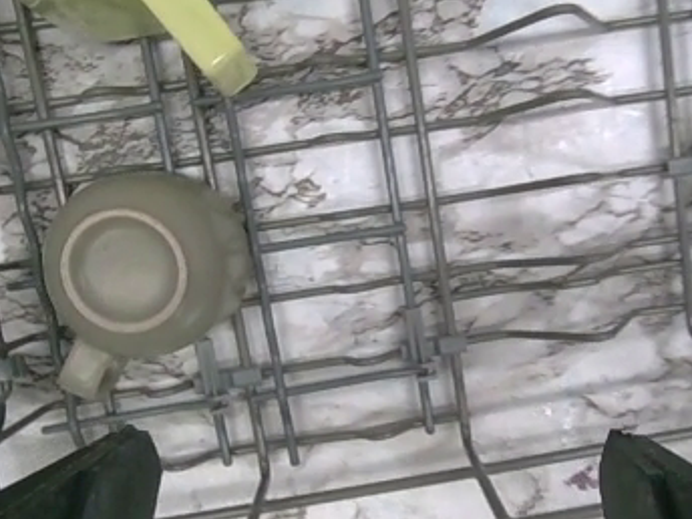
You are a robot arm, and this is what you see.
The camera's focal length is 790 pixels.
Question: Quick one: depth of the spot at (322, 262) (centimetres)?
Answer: Roughly 32.5 cm.

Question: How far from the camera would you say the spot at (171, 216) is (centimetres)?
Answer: Roughly 26.2 cm.

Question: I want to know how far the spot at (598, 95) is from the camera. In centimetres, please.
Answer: Roughly 32.2 cm.

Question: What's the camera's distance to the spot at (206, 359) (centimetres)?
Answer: Roughly 31.6 cm.

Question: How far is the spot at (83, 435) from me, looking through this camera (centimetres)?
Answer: Roughly 32.6 cm.

